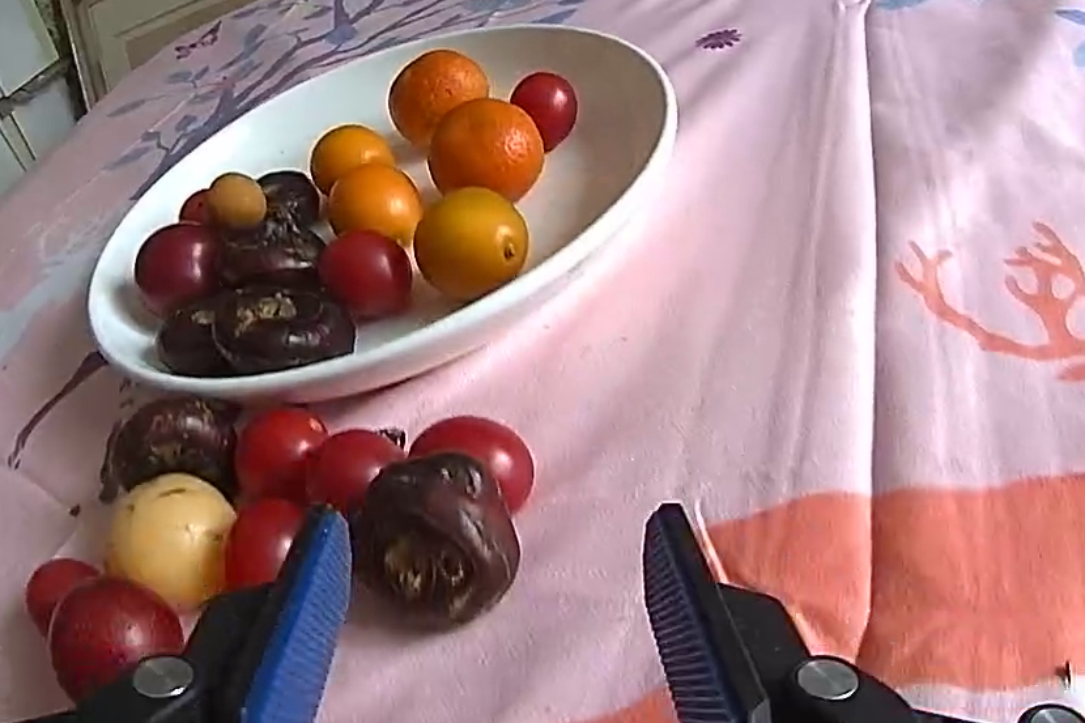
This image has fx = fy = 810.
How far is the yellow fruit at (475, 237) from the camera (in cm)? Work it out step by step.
Physical size ≈ 3.8 cm
Edge pixels: (419, 269), (521, 213)
Size in the image = √((521 - 419)² + (269 - 213)²) = 116 px
Depth = focal length × physical size / size in the image = 810 × 3.8 / 116 = 26.5 cm
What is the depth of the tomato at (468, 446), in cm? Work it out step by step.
Physical size ≈ 3.0 cm
Edge pixels: (431, 426), (534, 483)
Size in the image = √((534 - 431)² + (483 - 426)²) = 118 px
Depth = focal length × physical size / size in the image = 810 × 3.0 / 118 = 20.6 cm
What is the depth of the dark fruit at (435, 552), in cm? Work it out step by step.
Physical size ≈ 4.0 cm
Edge pixels: (405, 461), (459, 624)
Size in the image = √((459 - 405)² + (624 - 461)²) = 172 px
Depth = focal length × physical size / size in the image = 810 × 4.0 / 172 = 18.8 cm
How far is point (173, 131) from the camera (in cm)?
56.0
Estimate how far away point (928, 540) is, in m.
0.16
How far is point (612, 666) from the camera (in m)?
0.17
